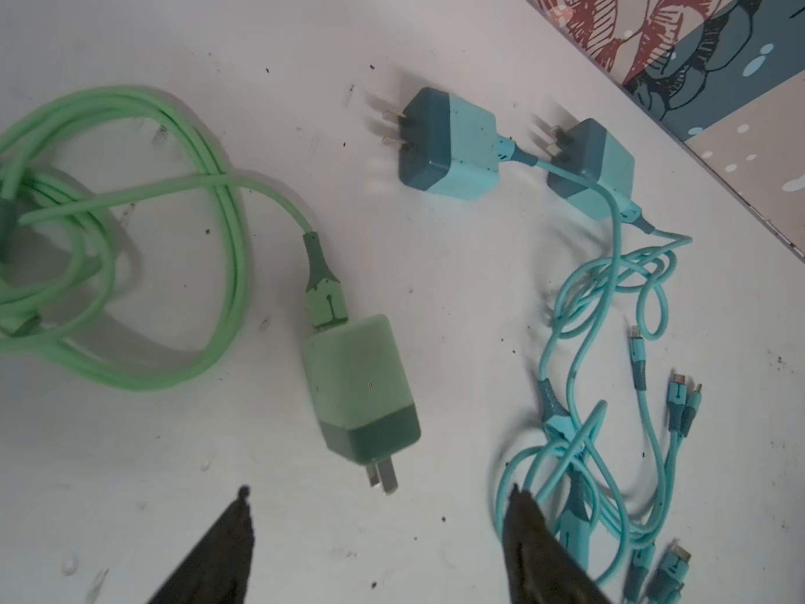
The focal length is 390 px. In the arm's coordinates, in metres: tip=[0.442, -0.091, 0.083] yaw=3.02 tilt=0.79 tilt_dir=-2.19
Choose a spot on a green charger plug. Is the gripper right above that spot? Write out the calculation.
Green charger plug: pixel (360, 396)
Where the gripper would land: (292, 466)
Error right in the image ~ 0.012 m
Error up in the image ~ 0.026 m
Image right, in the arm's axes = (cos(yaw), sin(yaw)) = (cos(3.02), sin(3.02)) = (-0.993, 0.121)
Image up, in the arm's axes = (-sin(yaw), cos(yaw)) = (-0.121, -0.993)
Move = error right * image right + error up * image up = 0.012 * (-0.993, 0.121) + 0.026 * (-0.121, -0.993) = (-0.015, -0.024) m
New position = tip + move = (0.442, -0.091) + (-0.015, -0.024) = (0.427, -0.115) m
Distance to move = sqrt((-0.015)**2 + (-0.024)**2) = 0.028 m
Lined up (within 0.02 m)? 0.028 >= 0.02, so no
